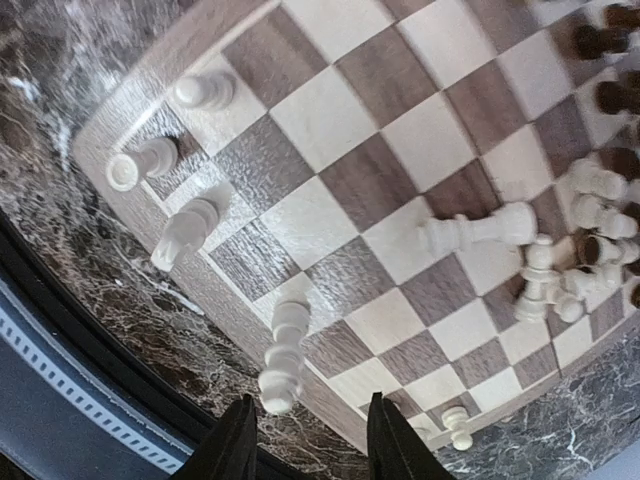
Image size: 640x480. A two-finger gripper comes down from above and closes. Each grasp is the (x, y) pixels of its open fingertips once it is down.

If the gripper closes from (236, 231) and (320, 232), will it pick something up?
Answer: No

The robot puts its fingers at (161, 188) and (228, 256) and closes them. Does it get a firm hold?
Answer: Yes

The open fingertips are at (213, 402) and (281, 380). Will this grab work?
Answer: No

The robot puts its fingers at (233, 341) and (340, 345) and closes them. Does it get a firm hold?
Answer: Yes

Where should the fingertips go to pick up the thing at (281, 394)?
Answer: [[243, 341], [329, 354]]

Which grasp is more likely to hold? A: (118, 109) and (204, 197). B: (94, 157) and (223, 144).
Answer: B

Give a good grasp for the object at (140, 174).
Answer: [[108, 157], [203, 149]]

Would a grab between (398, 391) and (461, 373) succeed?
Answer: No

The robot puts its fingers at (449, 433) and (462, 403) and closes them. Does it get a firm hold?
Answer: Yes

